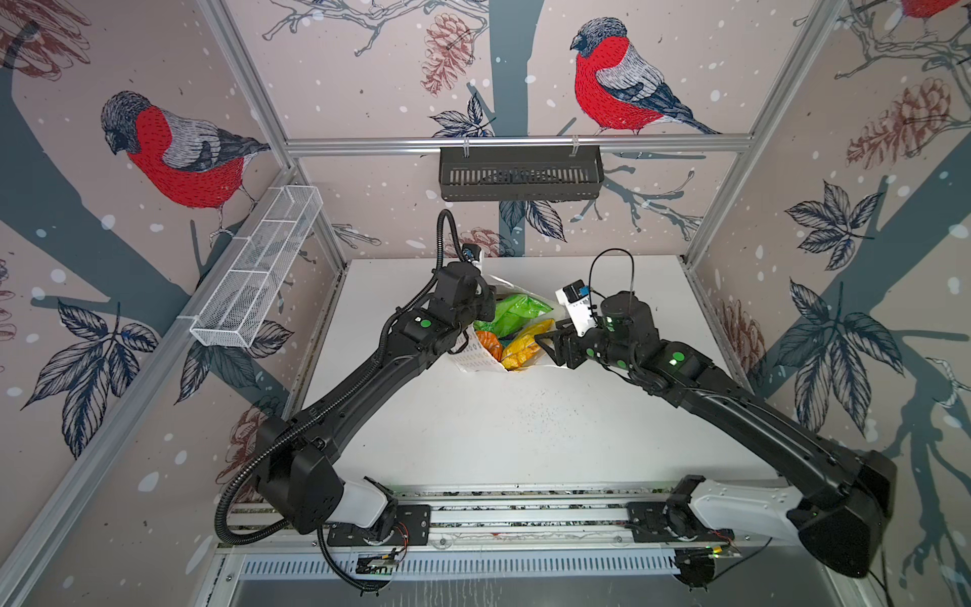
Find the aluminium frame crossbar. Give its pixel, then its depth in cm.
(572, 145), 91.5 cm
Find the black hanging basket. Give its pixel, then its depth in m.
(465, 176), 0.950 m
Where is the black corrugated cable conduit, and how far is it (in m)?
(326, 413), 0.434 m
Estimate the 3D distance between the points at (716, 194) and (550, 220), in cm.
48.2
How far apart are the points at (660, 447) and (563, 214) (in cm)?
69.3
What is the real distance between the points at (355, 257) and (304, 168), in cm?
32.8
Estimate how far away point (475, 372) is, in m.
0.959
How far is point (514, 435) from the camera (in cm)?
88.0
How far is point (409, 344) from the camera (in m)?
0.528
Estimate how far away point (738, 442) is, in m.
0.477
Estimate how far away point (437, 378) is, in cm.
95.1
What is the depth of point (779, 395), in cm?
90.1
